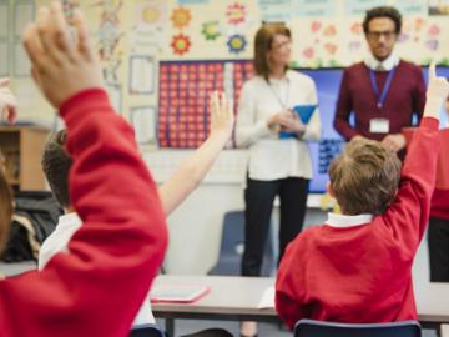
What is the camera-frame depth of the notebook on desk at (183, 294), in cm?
206.8
